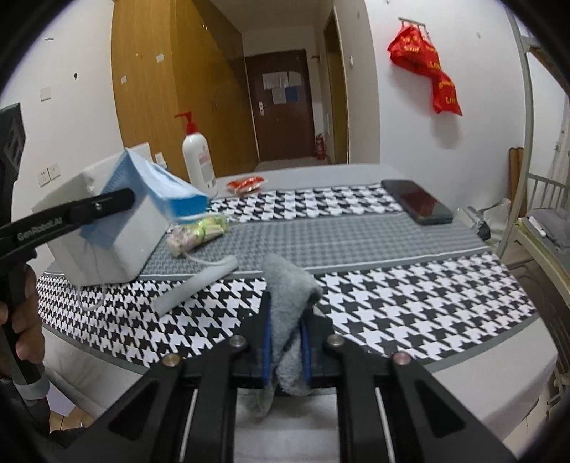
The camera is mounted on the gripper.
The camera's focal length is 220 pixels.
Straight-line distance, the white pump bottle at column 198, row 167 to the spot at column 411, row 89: 130.6cm.
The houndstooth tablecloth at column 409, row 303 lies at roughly 17.1cm from the camera.
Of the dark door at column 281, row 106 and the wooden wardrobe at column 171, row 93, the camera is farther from the dark door.
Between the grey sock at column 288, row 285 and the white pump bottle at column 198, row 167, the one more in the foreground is the grey sock.
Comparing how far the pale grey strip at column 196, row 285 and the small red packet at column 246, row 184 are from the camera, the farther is the small red packet.
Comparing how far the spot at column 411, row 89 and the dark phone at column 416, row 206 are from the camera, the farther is the spot at column 411, row 89.
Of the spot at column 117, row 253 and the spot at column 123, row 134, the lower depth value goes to the spot at column 117, row 253.
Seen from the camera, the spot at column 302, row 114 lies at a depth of 325.2cm.
